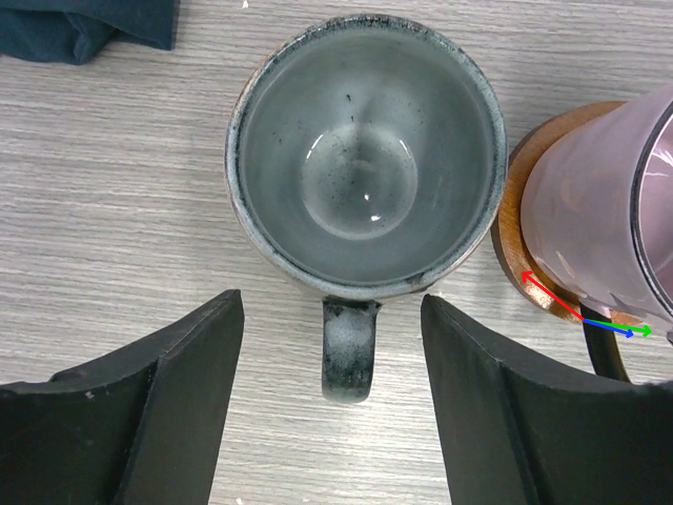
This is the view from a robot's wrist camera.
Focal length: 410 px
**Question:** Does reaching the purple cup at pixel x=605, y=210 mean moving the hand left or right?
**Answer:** right

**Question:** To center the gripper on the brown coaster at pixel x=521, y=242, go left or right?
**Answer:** right

